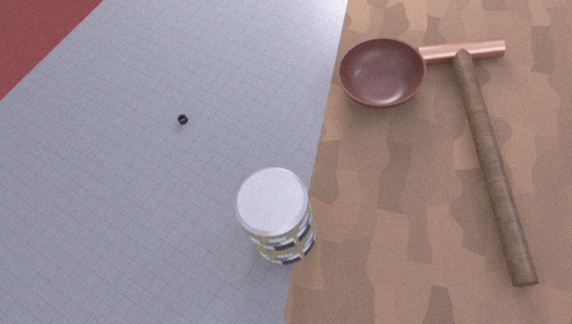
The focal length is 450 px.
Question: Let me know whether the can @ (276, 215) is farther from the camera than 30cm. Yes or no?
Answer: yes

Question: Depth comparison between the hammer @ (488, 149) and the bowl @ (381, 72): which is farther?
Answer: The bowl is the farther one.

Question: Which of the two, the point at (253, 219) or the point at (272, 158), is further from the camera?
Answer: The point at (272, 158), by depth.

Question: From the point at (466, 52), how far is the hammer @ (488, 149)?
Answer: The distance is about 14.9cm.

